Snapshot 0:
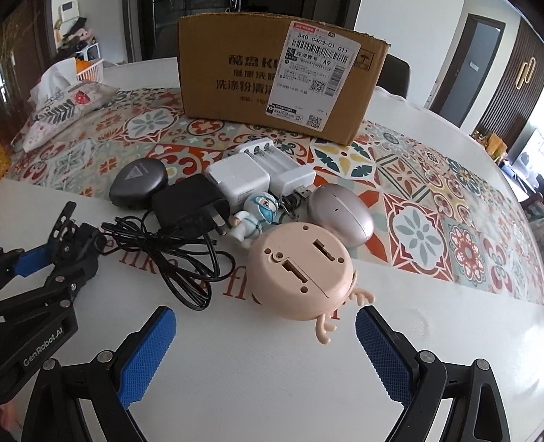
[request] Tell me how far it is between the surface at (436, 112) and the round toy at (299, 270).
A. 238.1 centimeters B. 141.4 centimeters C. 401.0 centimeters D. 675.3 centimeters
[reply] C
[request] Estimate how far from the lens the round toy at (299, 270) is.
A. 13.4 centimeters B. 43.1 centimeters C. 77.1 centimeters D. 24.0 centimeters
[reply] A
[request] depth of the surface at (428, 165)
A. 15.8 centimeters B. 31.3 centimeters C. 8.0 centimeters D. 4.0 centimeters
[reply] B
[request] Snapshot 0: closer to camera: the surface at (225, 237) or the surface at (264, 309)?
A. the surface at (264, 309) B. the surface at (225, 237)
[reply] A
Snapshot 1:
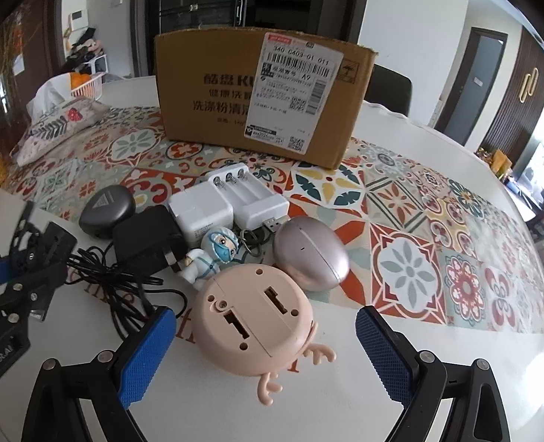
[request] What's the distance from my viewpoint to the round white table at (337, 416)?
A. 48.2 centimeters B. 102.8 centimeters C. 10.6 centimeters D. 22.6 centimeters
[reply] C
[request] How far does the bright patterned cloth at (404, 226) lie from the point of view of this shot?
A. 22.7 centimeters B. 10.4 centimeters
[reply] A
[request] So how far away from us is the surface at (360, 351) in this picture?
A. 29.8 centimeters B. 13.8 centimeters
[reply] B
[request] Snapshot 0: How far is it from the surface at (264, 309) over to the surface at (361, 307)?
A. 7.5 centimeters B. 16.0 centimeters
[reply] A
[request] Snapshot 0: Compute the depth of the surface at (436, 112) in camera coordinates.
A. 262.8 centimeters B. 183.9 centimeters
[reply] A
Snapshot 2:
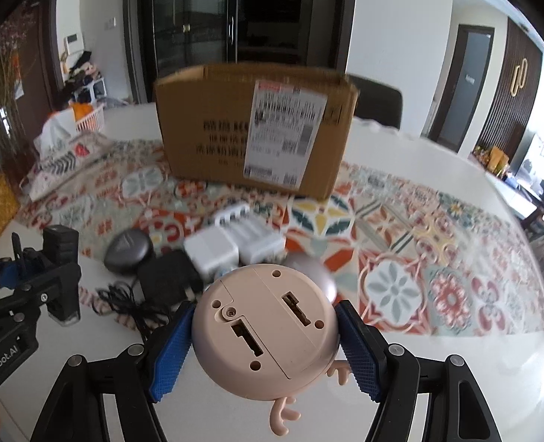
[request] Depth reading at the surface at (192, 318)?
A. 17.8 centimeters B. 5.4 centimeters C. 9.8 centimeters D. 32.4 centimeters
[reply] C
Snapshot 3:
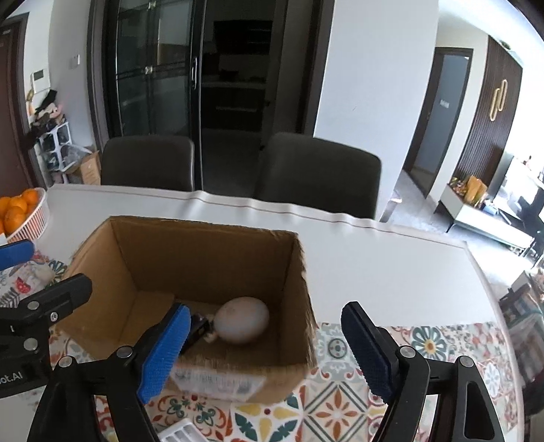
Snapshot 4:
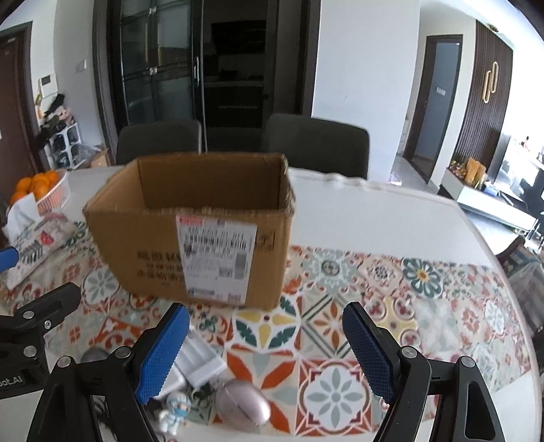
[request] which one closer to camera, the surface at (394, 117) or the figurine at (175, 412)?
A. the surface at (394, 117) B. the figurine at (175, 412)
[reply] B
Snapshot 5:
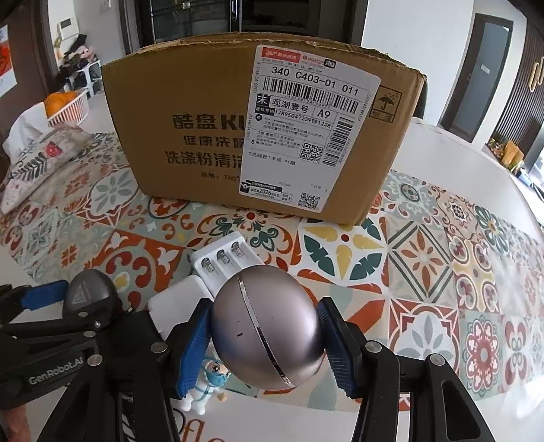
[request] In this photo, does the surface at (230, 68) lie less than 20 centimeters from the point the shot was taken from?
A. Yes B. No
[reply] A
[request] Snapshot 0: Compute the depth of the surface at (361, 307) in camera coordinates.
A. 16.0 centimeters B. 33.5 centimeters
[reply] A
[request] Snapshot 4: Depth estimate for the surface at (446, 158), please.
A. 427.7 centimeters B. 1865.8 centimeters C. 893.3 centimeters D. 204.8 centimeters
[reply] D
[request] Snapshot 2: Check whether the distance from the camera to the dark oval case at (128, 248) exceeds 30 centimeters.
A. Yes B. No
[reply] B
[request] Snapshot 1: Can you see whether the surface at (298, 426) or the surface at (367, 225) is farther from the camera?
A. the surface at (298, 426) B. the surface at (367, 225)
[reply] B
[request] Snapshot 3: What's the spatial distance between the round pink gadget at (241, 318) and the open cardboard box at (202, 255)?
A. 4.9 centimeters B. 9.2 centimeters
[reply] B
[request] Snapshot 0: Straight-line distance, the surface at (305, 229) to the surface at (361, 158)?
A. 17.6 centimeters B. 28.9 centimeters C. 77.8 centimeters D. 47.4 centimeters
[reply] A
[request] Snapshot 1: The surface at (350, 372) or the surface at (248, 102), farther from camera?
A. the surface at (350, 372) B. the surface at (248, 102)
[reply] B
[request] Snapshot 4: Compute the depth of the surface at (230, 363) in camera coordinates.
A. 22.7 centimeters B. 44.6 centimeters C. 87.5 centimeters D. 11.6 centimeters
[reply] A
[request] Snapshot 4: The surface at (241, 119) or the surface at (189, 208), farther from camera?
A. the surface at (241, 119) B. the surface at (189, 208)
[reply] A
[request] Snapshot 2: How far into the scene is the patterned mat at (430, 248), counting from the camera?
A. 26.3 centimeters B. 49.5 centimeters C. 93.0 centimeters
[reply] A
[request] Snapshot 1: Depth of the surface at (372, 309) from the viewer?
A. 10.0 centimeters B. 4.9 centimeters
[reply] A
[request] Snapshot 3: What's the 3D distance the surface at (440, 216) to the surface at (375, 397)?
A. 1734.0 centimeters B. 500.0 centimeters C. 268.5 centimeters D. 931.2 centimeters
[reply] C
